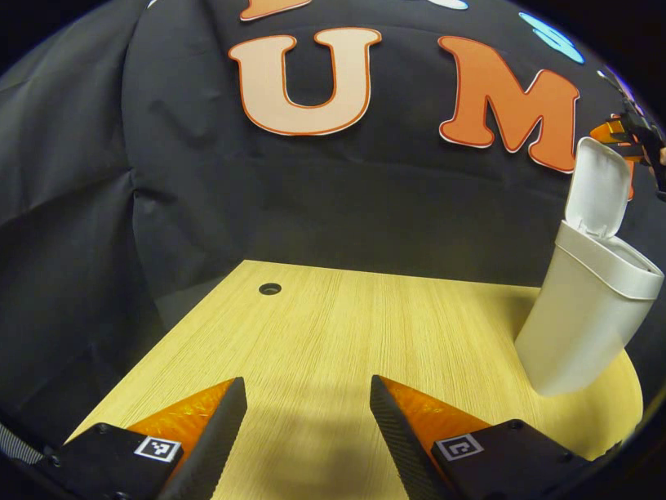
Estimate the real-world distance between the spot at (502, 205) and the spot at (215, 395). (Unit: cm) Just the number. 51.7
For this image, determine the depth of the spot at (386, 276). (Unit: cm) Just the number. 56.4
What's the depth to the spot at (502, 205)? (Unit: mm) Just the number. 409
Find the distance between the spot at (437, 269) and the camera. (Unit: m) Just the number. 0.539
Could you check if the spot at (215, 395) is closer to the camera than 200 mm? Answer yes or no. yes
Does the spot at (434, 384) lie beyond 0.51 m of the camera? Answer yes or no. no
